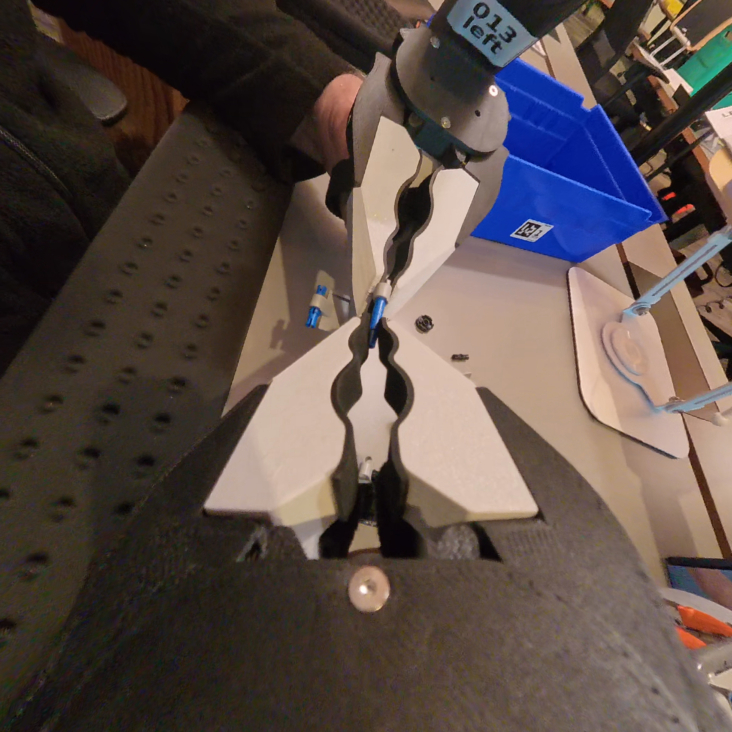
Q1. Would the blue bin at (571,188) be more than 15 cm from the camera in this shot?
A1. Yes.

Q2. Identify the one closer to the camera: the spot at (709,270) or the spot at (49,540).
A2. It looks like the spot at (49,540) is nearer.

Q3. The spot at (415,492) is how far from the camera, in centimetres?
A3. Somewhere near 7.0 cm.

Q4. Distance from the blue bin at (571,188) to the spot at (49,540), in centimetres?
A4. roughly 45.0 cm

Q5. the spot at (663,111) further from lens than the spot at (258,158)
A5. Yes.

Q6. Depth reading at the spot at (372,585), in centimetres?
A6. Roughly 5.4 cm.

